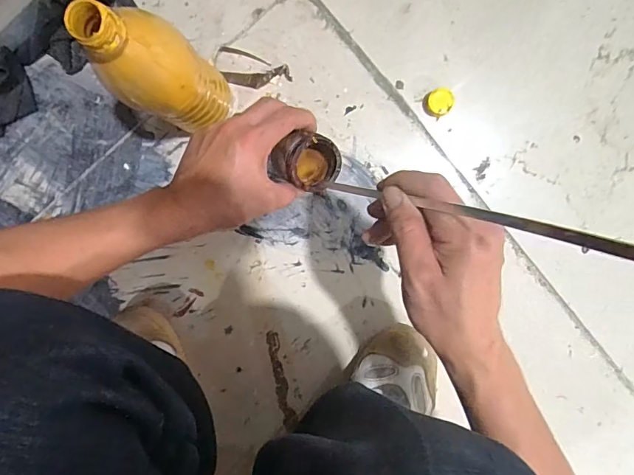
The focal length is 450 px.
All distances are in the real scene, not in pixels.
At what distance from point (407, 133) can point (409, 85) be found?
5.4 cm

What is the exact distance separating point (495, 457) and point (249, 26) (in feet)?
1.645

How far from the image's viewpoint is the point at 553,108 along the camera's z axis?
508mm

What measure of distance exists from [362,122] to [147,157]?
261 millimetres

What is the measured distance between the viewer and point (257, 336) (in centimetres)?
55.6

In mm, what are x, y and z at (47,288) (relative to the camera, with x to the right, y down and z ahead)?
(-177, 34, 293)

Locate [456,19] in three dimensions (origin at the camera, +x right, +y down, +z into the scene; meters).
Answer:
(0.158, -0.246, 0.504)

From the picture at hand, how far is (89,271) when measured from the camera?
0.312 meters

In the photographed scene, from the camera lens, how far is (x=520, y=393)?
29.7cm

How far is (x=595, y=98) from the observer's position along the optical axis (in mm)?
504

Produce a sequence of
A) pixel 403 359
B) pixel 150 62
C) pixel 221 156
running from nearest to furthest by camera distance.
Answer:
pixel 150 62
pixel 221 156
pixel 403 359

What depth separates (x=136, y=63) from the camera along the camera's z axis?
0.319 m

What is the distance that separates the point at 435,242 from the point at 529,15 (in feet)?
1.202

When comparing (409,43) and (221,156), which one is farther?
(409,43)

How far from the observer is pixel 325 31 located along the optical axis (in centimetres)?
51.3

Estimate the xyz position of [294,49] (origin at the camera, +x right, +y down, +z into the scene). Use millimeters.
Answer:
(-27, -219, 518)

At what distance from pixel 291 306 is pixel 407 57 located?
0.324m

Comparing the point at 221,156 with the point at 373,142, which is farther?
the point at 373,142

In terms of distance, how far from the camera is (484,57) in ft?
1.669

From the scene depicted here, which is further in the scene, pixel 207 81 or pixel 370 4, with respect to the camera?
pixel 370 4

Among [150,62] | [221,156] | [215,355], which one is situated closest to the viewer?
[150,62]

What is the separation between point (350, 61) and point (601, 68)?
0.282 metres

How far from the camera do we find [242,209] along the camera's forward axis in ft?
1.263
